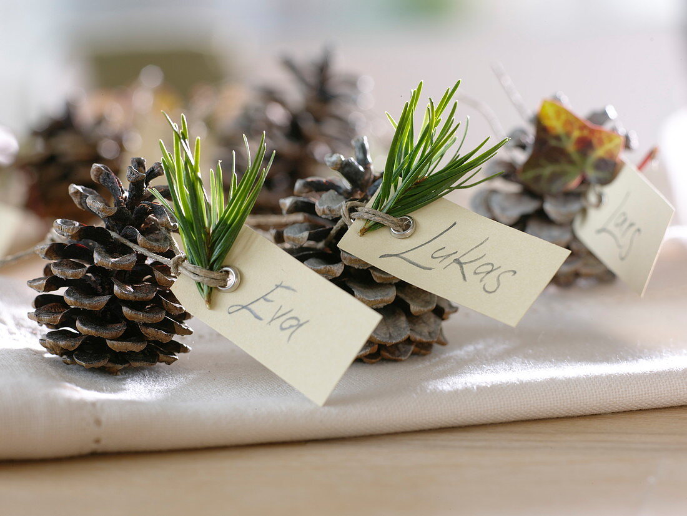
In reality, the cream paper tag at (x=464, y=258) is 2.4 cm wide.
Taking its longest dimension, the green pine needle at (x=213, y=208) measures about 5.1 cm.
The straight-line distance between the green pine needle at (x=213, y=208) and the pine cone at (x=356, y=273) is 4.5 cm.
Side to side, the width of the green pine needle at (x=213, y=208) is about 2.6 cm.
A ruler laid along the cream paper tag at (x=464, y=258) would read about 5.6 cm.
